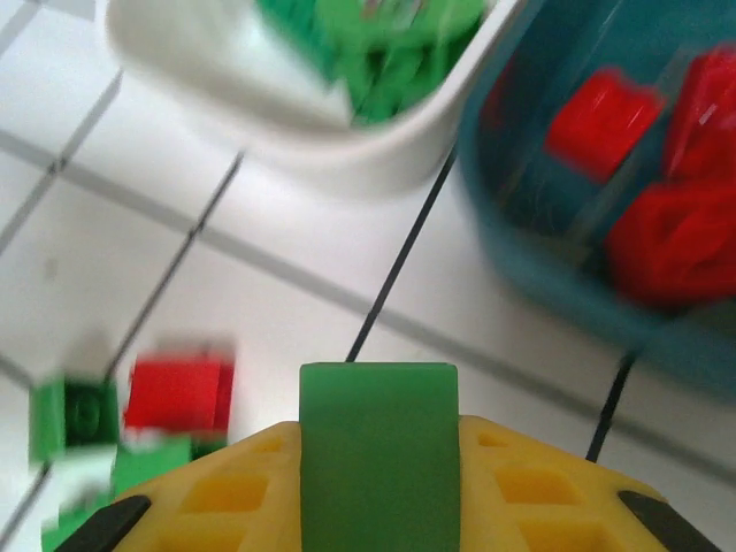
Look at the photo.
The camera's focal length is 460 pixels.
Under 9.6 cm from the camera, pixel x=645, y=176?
no

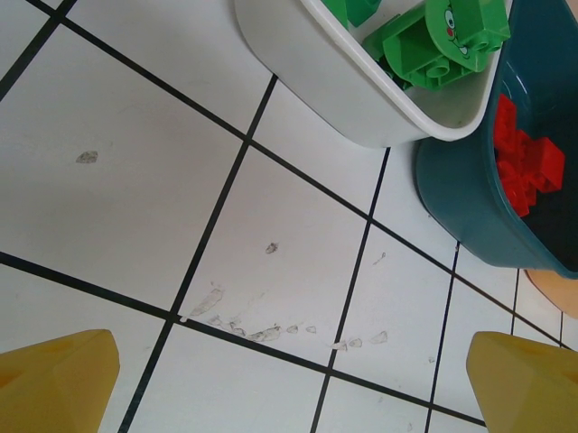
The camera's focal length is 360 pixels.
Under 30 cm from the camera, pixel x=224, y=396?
yes

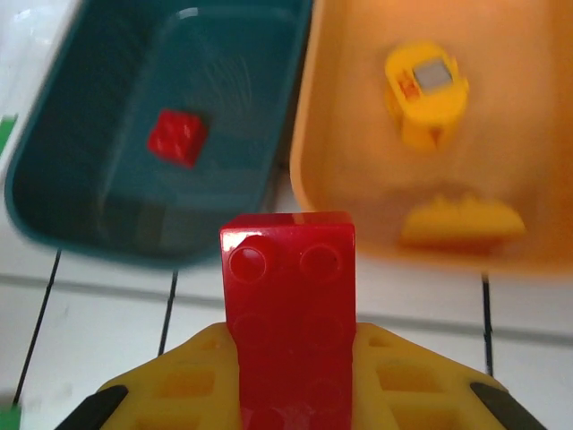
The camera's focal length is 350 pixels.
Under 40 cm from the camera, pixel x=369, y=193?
yes

